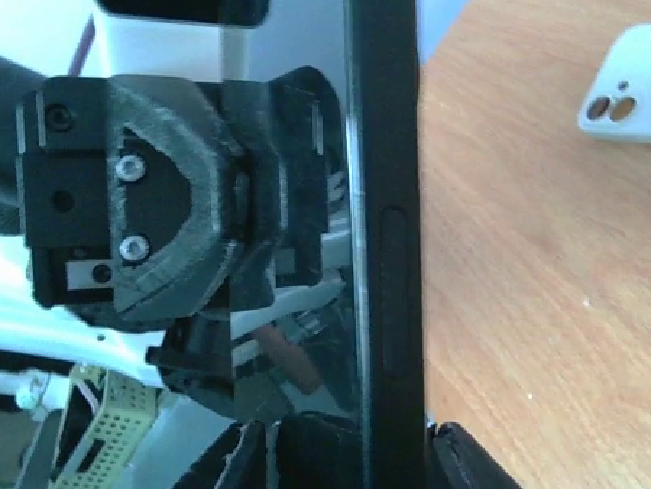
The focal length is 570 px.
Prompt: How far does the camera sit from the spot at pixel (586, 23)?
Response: 40.8 centimetres

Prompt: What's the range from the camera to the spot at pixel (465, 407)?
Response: 35.4 centimetres

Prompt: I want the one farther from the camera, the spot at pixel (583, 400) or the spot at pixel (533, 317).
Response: The spot at pixel (533, 317)

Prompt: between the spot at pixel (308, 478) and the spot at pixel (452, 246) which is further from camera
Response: The spot at pixel (452, 246)

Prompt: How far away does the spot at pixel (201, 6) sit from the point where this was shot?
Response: 16.4 centimetres

